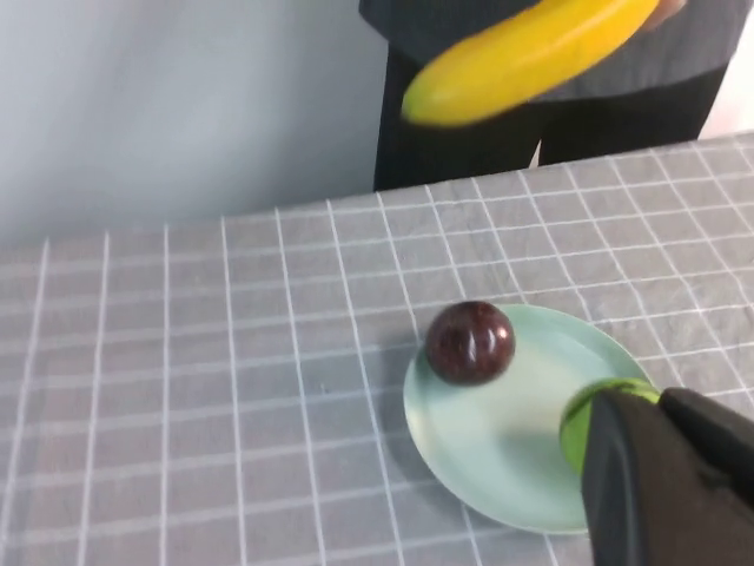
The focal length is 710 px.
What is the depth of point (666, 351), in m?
0.581
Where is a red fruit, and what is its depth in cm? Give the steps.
Location: (470, 342)
Edge pixels: (425, 348), (514, 338)
Size in pixels = sqrt((514 - 425)^2 + (348 - 338)^2) = 90 px
Physical size ≈ 6.5 cm
Depth = focal length * physical size / size in pixels = 710 * 6.5 / 90 = 51.3 cm
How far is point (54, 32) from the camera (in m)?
0.767
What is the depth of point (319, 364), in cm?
55.6
